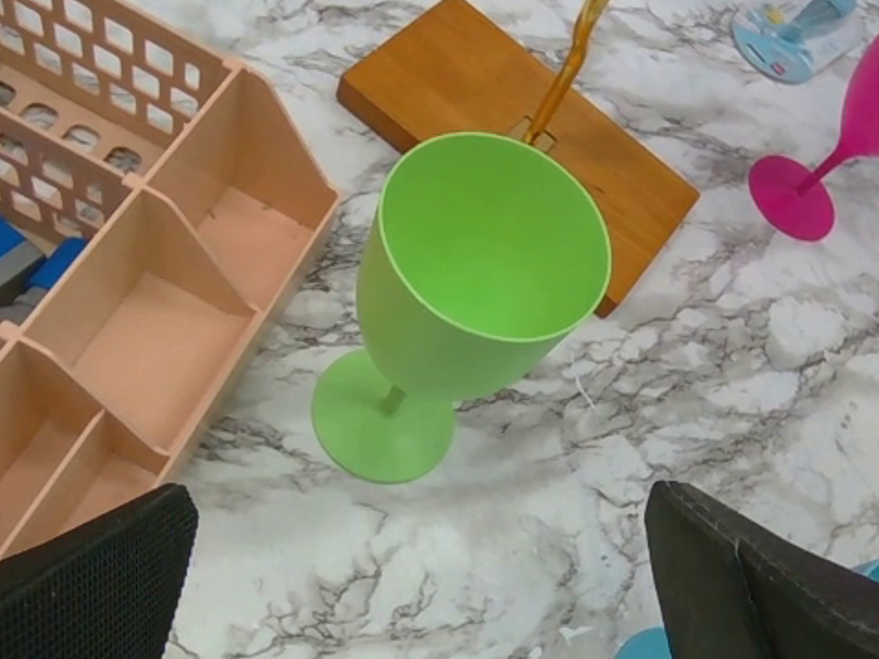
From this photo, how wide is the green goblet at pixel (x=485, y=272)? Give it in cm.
7.0
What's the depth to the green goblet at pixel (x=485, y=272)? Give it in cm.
33.2
